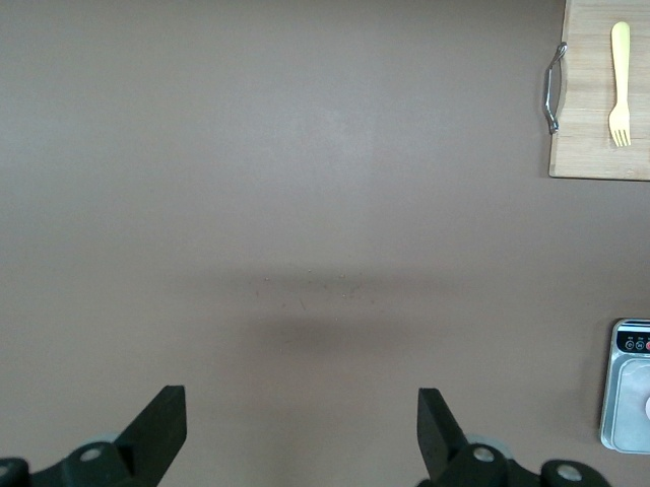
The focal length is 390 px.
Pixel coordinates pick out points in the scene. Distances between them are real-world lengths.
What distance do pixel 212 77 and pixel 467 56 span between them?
0.353 metres

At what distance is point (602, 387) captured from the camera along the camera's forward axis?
594mm

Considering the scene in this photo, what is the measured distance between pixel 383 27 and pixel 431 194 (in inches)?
9.31

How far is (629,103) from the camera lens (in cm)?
52.9

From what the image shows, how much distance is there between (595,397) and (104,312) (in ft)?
2.500

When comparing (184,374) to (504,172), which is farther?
(184,374)

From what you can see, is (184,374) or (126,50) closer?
(126,50)

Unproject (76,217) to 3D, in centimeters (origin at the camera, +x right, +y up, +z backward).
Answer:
(-37.2, 4.5, -57.7)

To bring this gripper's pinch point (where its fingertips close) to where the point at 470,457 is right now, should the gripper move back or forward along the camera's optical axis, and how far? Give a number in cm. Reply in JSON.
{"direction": "back", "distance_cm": 6.0}

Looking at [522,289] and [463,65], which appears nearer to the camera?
[463,65]

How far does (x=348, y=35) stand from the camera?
1.755 ft

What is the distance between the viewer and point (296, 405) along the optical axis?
609 mm

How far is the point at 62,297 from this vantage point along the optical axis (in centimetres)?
59.4

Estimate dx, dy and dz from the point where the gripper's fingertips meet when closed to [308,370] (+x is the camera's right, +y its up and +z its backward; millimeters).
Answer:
(-20, -126, -437)

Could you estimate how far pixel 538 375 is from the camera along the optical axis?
0.594 metres

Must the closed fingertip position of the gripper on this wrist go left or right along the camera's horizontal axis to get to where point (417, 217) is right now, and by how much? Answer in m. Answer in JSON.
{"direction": "right", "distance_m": 0.139}

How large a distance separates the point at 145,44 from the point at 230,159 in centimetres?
19.5

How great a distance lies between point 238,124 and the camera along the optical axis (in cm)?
55.4

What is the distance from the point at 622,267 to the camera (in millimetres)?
569

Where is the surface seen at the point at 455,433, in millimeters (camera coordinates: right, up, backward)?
(38, -55, -116)

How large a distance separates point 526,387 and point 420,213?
0.314m

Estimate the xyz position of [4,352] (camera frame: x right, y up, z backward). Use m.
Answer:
(-0.504, -0.163, -0.608)

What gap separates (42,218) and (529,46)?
73.8 cm

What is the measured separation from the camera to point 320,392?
606 millimetres

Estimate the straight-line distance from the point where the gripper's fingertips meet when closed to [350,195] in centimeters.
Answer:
42.5
